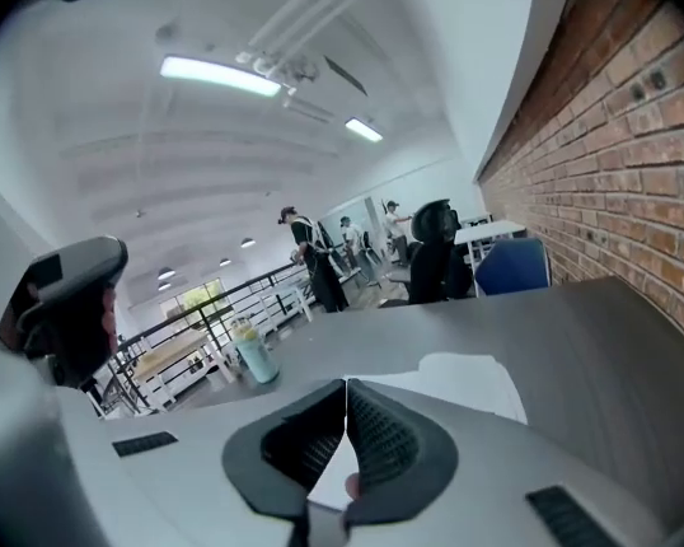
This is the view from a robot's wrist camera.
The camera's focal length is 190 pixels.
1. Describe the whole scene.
A black two-fingered gripper is held over a dark tabletop with some white, paper-like material and a pale green container on it. Beyond the table, several people stand in a bright room with white walls, long ceiling lights, office chairs and a dark railing. A wall on the right contrasts with the white surfaces in its reddish-brown tones.
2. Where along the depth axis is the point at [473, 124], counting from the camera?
~49.3 inches
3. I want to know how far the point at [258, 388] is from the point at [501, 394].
~23.5 inches
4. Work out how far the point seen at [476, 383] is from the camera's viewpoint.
~10.6 inches
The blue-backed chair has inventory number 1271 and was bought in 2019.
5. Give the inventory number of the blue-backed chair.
1271
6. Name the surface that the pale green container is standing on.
A dark grey tabletop
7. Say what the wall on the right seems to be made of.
It seems to be made of reddish-brown bricks.
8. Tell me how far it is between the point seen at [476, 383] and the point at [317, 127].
~188.7 inches
